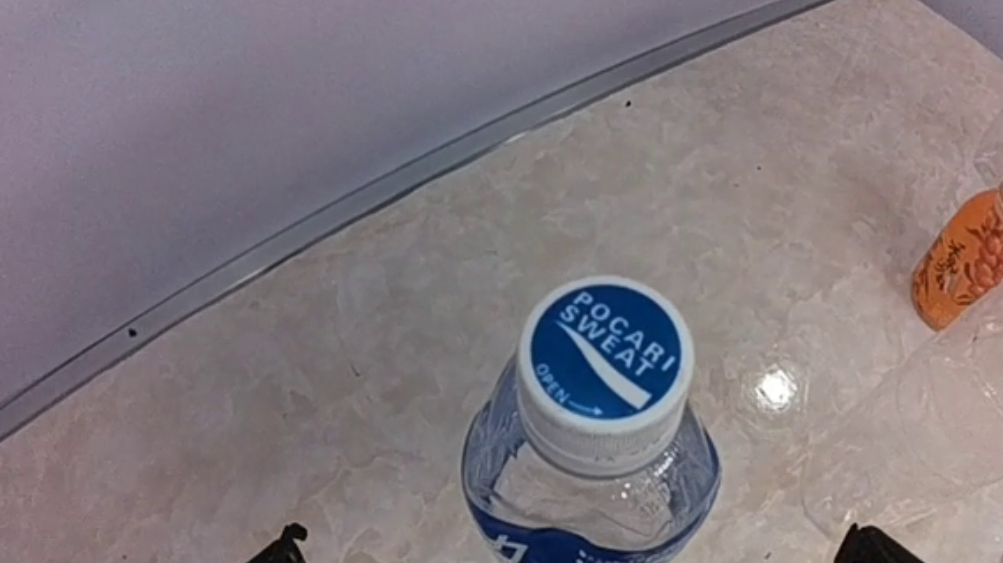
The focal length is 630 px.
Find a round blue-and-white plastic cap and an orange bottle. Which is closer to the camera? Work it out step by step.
Round blue-and-white plastic cap: at (606, 350), depth ≈ 10.0 cm
Orange bottle: at (998, 232), depth ≈ 28.8 cm
Depths: 10.0 < 28.8
Closer: round blue-and-white plastic cap
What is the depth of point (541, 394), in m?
0.096
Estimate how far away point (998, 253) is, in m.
0.290
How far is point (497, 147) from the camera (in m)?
0.425
